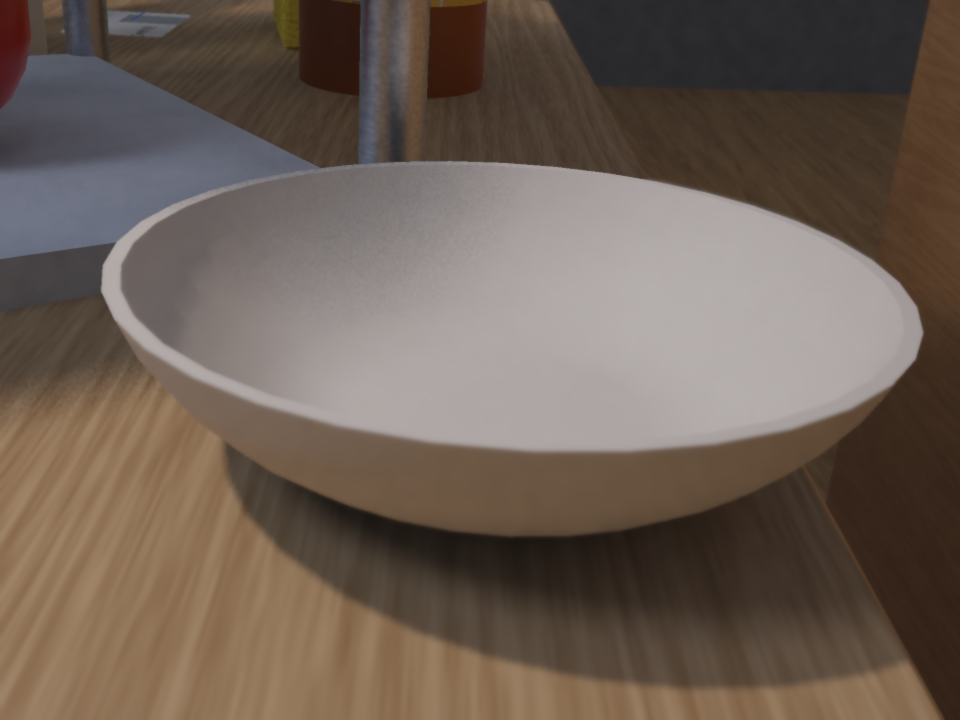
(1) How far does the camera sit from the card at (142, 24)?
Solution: 0.663 metres
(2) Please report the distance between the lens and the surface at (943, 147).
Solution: 0.856 metres
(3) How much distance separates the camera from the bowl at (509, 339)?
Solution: 0.265 metres
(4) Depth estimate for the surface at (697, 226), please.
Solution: 0.266 metres
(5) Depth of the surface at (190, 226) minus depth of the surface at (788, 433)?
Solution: 0.076 metres
